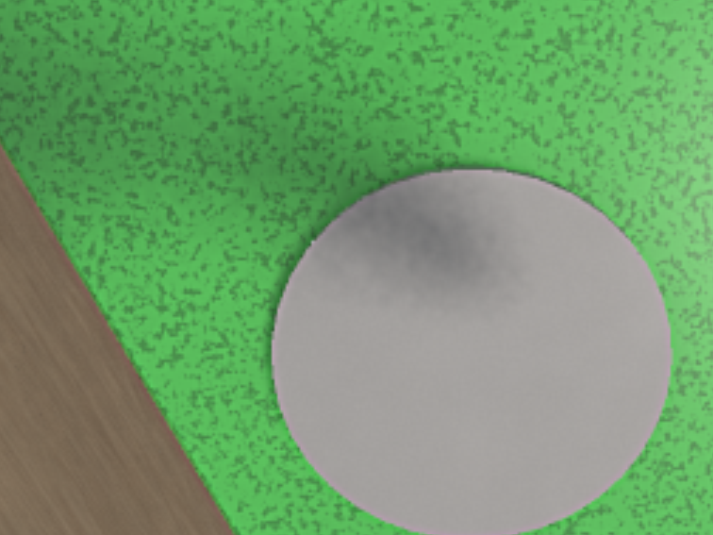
> Which is more close to camera, the point at x=140, y=496 or the point at x=360, y=386? Use a full sentence.
Between the point at x=140, y=496 and the point at x=360, y=386, the one that comes first in depth is the point at x=360, y=386.
> Please tell me the depth of the coaster at x=471, y=352 as seen from the camera. Use a full sentence.
Relative to the camera, the coaster at x=471, y=352 sits at a depth of 8.1 in.
> How far from the camera would you say the point at x=363, y=459 is? Tell me briefly.
The depth of the point at x=363, y=459 is 8.5 in.
> how far is the point at x=488, y=338 from the coaster at x=471, y=352 in real life
Use a full sentence.
The real-world distance between the coaster at x=471, y=352 and the point at x=488, y=338 is approximately 0.2 in.
> How far does the point at x=555, y=431 lie from the point of view of this shot? Use a full sentence.
In camera coordinates, the point at x=555, y=431 has a depth of 8.2 in.
> From this vantage point, how far off is the point at x=488, y=338? Use a full sentence.
The point at x=488, y=338 lies at roughly 8.0 in from the camera.
> Range to the point at x=111, y=9? Use a full sentence.
In this image, the depth of the point at x=111, y=9 is roughly 7.7 in.
> What's the length of the vector from the point at x=363, y=459 to the point at x=253, y=4? Use a full sentence.
The segment joining the point at x=363, y=459 and the point at x=253, y=4 has a length of 3.9 in.
